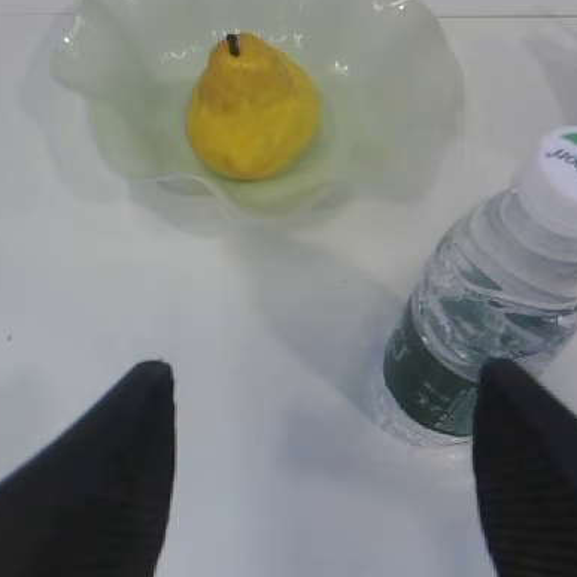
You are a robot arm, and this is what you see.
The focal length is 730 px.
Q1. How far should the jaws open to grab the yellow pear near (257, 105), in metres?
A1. 0.07 metres

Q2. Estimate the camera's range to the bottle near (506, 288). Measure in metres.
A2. 0.24 metres

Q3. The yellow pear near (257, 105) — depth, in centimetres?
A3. 36 centimetres

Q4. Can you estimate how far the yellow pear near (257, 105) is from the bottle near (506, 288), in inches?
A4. 7 inches

